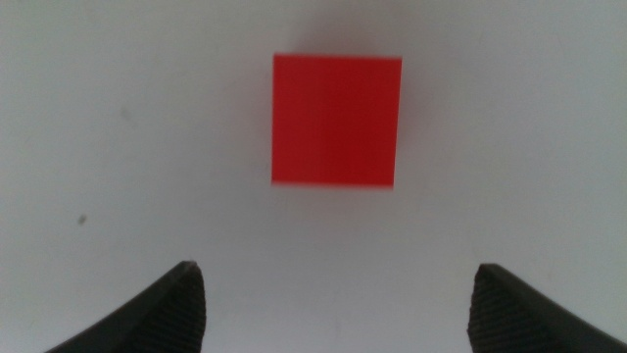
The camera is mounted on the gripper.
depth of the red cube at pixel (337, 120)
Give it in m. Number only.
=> 0.172
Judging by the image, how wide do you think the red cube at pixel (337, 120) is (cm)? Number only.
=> 4.8
